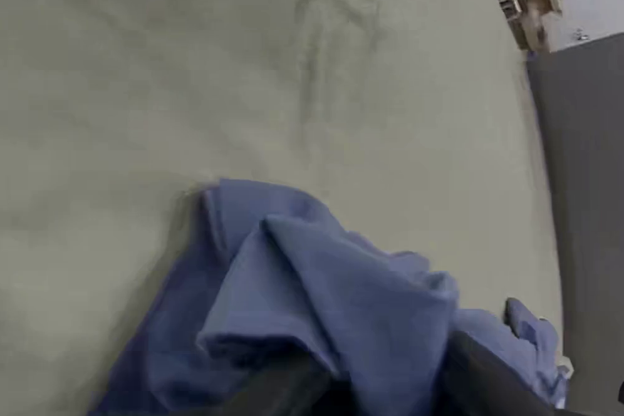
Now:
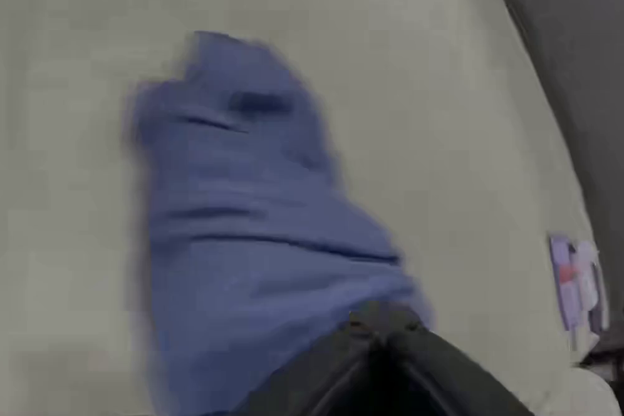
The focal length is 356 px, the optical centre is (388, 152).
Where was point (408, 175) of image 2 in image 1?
[484, 286]
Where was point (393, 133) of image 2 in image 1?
[481, 251]
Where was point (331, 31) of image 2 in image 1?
[462, 159]
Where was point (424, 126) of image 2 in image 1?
[494, 249]
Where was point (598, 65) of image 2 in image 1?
[607, 221]
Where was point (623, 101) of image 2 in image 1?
[619, 256]
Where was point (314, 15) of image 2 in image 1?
[456, 143]
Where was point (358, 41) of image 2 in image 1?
[472, 170]
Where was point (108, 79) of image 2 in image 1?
[365, 167]
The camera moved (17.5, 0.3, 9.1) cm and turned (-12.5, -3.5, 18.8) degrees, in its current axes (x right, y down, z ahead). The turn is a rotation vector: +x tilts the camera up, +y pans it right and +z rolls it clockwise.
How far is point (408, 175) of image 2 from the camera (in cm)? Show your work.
In image 1: (484, 286)
Lens distortion: too large to triangulate
Estimated depth ~ 38.3 cm
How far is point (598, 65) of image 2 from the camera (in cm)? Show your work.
In image 1: (607, 221)
Lens distortion: too large to triangulate
Estimated depth ~ 81.7 cm
